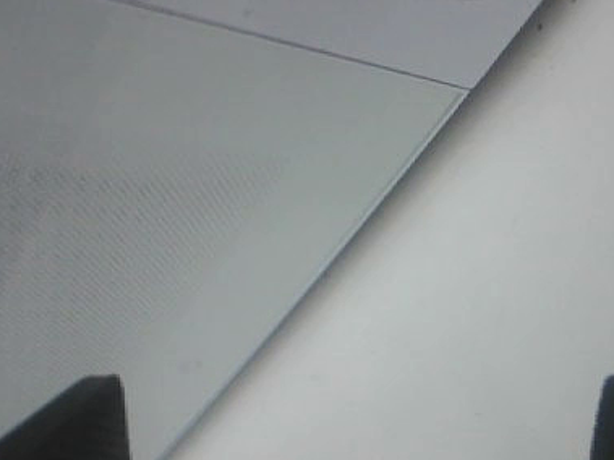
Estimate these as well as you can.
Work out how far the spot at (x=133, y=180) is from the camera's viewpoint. 24.6 centimetres
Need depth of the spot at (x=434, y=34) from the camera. 23.1 centimetres
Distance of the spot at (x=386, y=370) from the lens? 30.8 centimetres
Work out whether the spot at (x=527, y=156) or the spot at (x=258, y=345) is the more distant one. the spot at (x=258, y=345)
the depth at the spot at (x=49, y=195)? 24.1 centimetres
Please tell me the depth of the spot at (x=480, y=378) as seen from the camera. 26.6 centimetres
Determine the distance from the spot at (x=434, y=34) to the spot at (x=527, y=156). 5.4 centimetres
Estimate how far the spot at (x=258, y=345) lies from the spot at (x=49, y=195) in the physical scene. 13.5 centimetres
